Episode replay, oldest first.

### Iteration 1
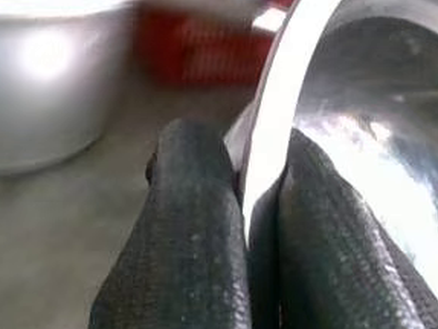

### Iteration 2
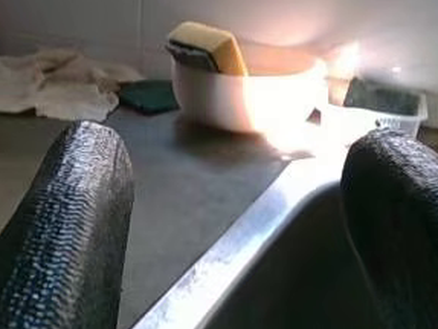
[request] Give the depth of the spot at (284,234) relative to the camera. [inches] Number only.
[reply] 15.4
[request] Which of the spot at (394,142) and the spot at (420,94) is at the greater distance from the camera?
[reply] spot at (420,94)
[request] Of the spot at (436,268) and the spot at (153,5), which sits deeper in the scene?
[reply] spot at (153,5)
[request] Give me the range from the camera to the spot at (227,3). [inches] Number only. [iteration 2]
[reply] 24.5
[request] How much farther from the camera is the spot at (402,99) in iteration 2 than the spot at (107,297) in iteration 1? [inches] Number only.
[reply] 19.2
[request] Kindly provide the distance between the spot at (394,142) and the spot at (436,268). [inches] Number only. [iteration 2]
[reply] 1.0
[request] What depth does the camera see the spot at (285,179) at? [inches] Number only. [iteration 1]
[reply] 3.3
